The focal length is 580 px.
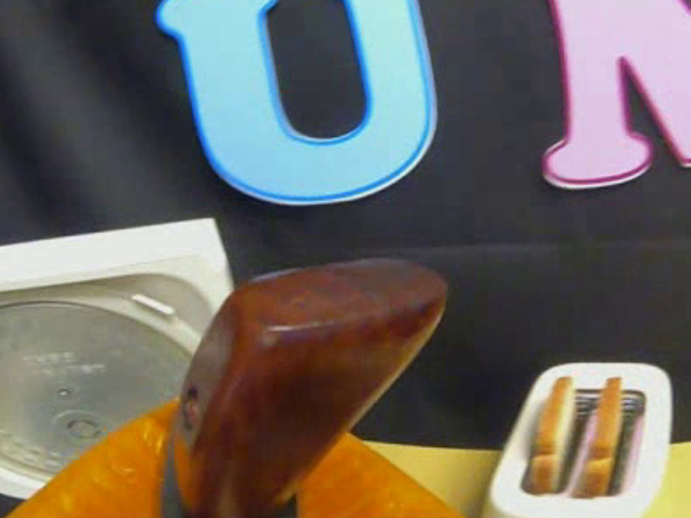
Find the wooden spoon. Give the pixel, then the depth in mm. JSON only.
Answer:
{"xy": [309, 365], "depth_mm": 71}

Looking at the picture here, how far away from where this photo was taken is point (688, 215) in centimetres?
53.2

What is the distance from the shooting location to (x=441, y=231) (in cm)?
60.7

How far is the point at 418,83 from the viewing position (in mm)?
559

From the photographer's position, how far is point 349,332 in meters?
0.073

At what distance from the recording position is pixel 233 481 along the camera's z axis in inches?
3.23

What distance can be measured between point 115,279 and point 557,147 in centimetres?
45.4

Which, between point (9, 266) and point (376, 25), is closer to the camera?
point (9, 266)

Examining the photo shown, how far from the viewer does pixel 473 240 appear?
1.977 ft

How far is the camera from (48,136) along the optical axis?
25.10 inches

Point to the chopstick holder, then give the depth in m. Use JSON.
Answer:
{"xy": [584, 453], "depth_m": 0.365}

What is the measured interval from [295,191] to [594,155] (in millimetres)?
332

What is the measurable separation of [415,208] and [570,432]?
0.314 metres

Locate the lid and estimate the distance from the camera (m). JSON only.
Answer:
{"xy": [46, 365], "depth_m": 0.311}

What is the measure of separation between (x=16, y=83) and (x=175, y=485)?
703 millimetres

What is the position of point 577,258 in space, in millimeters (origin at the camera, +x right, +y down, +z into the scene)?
(252, 10, 581)

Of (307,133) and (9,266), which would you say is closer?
(9,266)

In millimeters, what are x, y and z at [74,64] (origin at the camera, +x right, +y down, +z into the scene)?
(-332, -268, 603)

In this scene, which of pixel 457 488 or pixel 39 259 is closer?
pixel 39 259

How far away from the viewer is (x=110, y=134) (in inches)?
25.33
